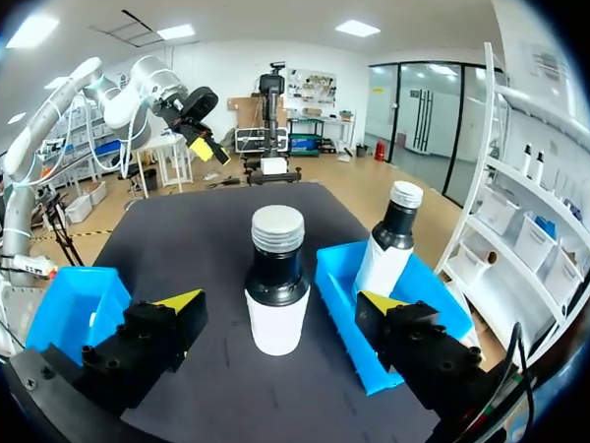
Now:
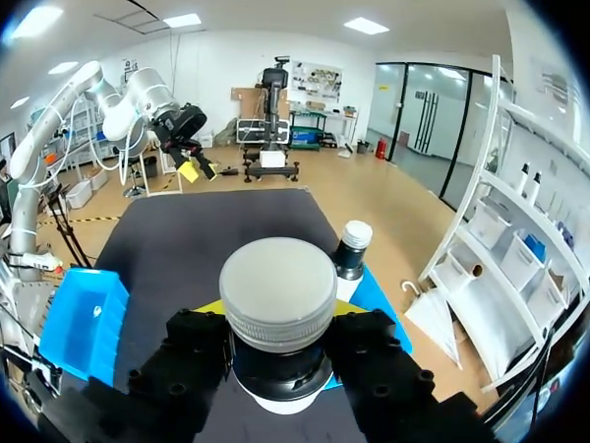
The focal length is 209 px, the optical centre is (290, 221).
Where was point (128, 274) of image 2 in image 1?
[129, 275]
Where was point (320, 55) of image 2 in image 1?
[313, 62]
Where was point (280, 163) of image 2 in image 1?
[282, 170]
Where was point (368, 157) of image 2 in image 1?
[367, 159]
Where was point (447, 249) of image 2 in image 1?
[460, 240]
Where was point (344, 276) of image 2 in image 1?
[395, 244]
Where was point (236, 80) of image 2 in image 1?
[232, 90]
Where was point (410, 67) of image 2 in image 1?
[403, 67]
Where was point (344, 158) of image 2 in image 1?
[344, 162]
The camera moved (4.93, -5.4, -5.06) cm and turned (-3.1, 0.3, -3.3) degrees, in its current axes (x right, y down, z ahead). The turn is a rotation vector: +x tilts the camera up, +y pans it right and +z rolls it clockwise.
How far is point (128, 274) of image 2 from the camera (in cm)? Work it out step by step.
Match in image 1: (129, 275)
Lens distortion: too large to triangulate
Estimated depth ≈ 36.9 cm
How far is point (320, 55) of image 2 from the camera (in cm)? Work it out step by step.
Match in image 1: (313, 62)
Lens distortion: too large to triangulate
Estimated depth ≈ 324.1 cm
